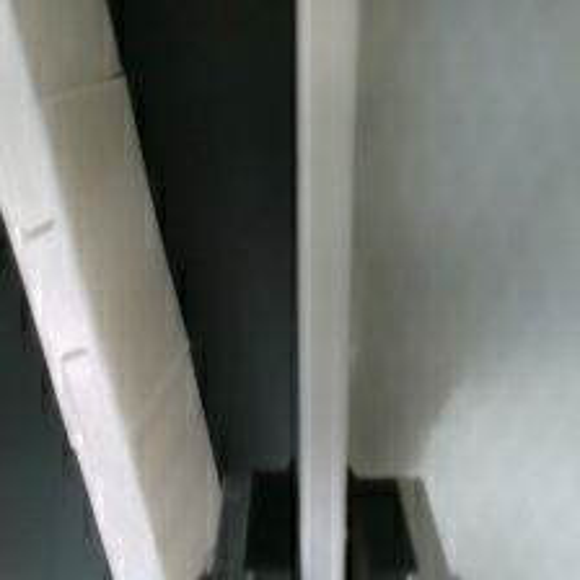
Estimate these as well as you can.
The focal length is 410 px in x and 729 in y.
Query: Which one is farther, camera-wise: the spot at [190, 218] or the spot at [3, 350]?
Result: The farther one is the spot at [3, 350].
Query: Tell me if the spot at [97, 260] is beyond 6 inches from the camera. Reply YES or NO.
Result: NO
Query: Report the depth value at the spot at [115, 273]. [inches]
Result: About 4.3 inches.
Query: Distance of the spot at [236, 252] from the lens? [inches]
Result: I'd say 4.6 inches.
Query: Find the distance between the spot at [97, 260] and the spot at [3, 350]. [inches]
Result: Looks like 3.4 inches.
